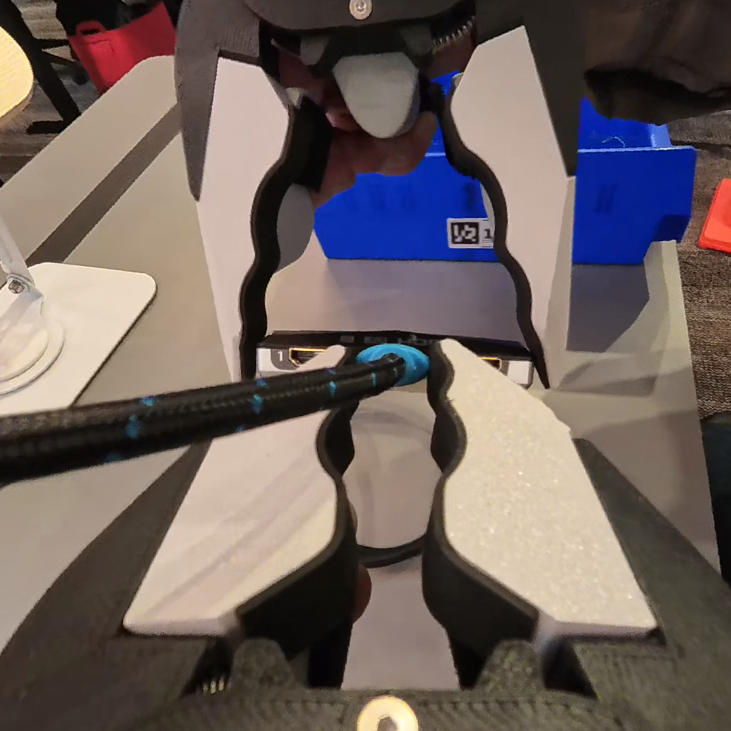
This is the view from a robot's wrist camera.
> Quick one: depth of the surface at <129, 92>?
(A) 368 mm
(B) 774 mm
B
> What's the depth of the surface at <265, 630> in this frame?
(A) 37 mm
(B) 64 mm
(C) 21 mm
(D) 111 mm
B
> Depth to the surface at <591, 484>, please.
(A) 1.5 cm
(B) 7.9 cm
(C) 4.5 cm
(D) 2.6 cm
B
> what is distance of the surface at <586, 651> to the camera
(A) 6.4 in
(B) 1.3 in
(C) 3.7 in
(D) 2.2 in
D
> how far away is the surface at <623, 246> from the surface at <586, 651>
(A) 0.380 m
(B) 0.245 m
A
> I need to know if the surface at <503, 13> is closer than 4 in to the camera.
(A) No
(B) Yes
A
